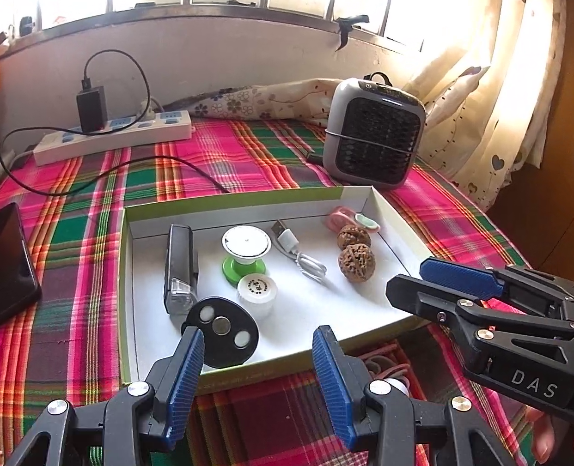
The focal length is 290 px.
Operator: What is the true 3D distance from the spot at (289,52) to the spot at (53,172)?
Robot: 46.3 cm
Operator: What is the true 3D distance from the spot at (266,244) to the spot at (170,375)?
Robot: 13.2 cm
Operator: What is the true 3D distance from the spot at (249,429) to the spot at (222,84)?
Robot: 53.3 cm
